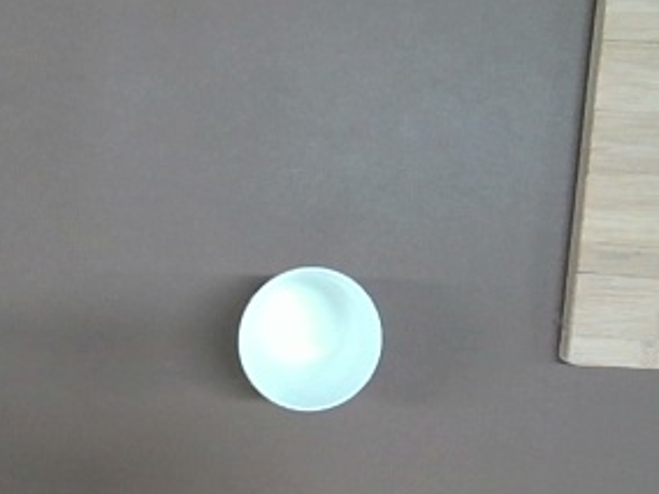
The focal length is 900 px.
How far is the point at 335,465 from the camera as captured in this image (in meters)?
0.563

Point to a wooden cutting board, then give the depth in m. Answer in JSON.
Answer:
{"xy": [636, 277], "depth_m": 0.559}

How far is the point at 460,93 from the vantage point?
56.2 cm

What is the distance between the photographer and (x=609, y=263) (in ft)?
1.831

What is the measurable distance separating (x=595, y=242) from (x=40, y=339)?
339 mm

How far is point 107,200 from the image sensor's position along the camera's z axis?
0.546 m

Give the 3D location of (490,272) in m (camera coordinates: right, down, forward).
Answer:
(0.096, 0.017, 0.568)

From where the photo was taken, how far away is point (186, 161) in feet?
1.802

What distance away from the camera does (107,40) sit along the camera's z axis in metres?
0.543

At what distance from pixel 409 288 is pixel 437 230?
1.51 inches

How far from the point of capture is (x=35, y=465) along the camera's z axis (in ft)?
1.792

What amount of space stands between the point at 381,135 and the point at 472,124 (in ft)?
0.175

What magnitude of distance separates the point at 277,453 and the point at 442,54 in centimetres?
26.0

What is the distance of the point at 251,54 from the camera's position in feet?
1.806

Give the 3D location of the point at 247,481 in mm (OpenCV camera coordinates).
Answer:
(-52, 149, 559)
